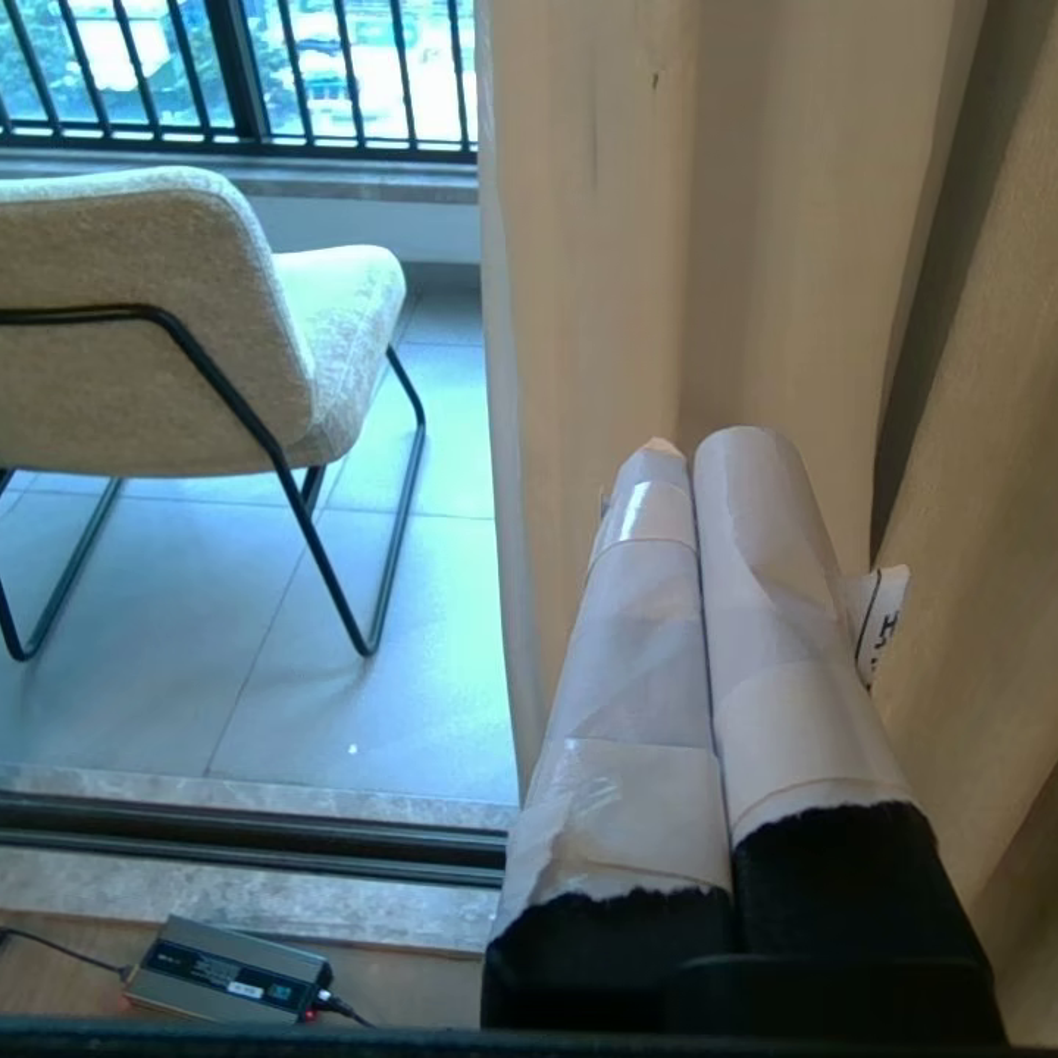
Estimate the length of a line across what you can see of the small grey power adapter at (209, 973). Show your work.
Actual span ≈ 22.7 cm
Edge pixels: (143, 957), (319, 1000)
Apparent span = √((319 − 143)² + (1000 − 957)²) = 181 px
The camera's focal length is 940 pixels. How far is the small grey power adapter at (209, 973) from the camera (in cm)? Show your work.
Depth = focal length × actual span ÷ apparent span = 940 × 22.7 ÷ 181 = 117.9 cm
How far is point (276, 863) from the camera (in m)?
1.283
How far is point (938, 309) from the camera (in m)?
0.430
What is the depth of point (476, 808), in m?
1.393
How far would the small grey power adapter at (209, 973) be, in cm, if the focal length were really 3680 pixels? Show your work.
Depth = focal length × actual span ÷ apparent span = 3680 × 22.7 ÷ 181 = 461.5 cm
